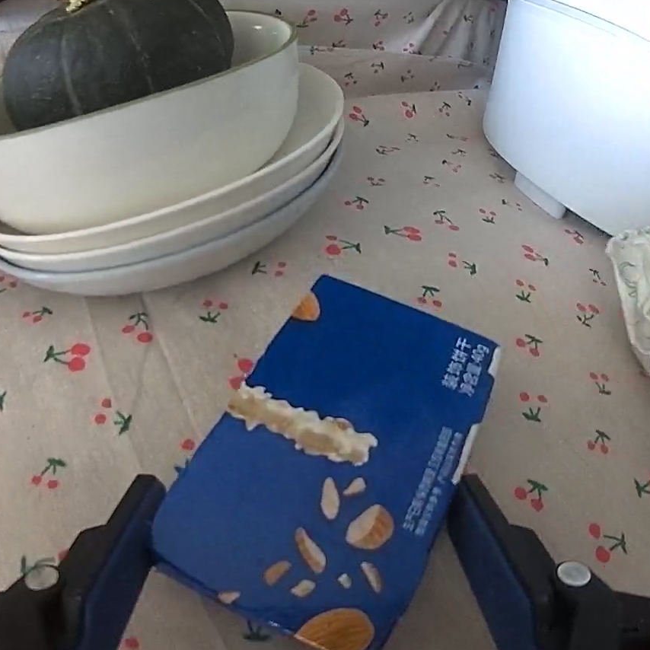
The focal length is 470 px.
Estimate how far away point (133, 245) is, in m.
0.135
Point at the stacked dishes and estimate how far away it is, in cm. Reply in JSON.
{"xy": [173, 218], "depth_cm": 13.3}
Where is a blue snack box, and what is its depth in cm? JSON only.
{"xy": [340, 462], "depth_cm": 10.3}
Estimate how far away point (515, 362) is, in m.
0.158
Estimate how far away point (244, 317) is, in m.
0.167
